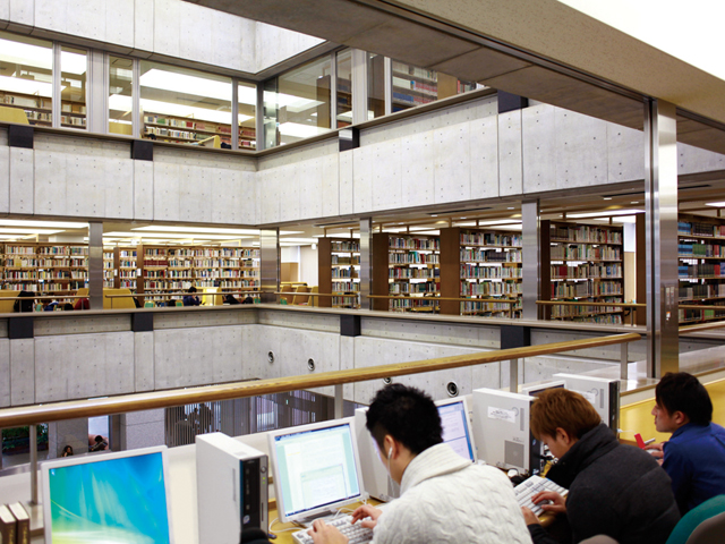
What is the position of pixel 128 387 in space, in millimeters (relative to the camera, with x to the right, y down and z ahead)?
(-3979, 1956, 9594)

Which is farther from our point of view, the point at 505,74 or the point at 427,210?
the point at 427,210

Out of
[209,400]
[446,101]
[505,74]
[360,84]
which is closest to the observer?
[209,400]

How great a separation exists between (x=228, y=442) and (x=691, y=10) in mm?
3737

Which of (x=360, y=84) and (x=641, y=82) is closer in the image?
(x=641, y=82)

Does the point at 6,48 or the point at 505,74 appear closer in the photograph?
the point at 505,74

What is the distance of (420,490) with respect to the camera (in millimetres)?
1459

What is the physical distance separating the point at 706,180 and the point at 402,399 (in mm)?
5610

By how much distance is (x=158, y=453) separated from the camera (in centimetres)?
180

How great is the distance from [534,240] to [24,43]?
28.8 ft

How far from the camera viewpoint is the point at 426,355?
8.04 metres

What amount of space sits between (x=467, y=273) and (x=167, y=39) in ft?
22.8

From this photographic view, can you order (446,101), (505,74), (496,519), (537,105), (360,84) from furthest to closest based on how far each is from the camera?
(360,84)
(446,101)
(537,105)
(505,74)
(496,519)

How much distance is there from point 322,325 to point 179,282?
696 cm

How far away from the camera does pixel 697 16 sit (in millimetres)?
3580

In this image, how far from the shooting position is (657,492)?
1.86 m

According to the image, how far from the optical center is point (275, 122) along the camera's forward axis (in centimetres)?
1139

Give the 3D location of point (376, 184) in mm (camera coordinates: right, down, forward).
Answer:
(226, -1401, 9000)

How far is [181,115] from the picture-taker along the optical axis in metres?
10.8

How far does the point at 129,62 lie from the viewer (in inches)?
404

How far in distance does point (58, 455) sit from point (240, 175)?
233 inches

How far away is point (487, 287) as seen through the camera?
982 cm

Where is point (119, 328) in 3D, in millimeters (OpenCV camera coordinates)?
(-4133, 954, 9594)
